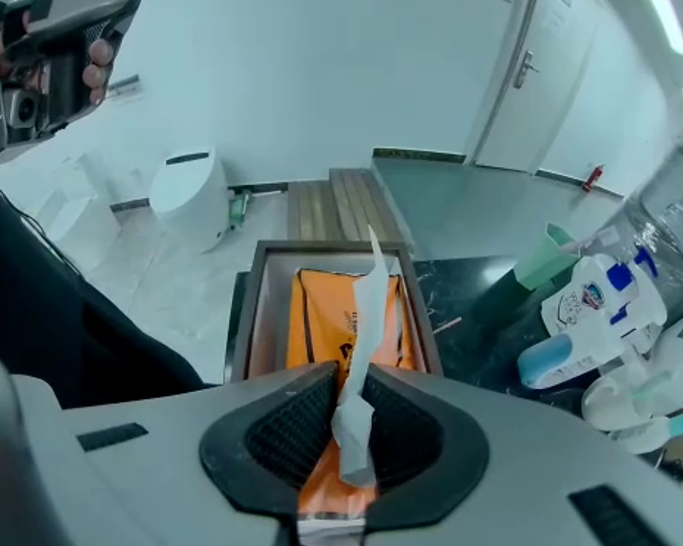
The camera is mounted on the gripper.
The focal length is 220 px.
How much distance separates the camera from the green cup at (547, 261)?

0.235 m

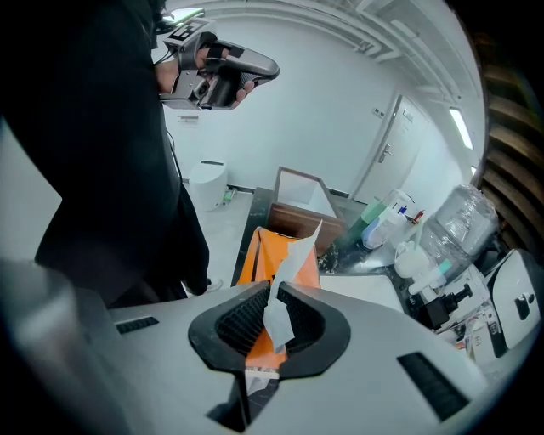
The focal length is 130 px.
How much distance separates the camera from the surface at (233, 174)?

1.862 m

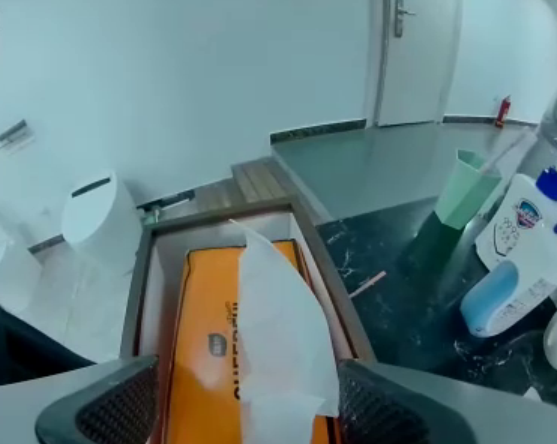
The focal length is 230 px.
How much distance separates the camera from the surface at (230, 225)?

0.174 m

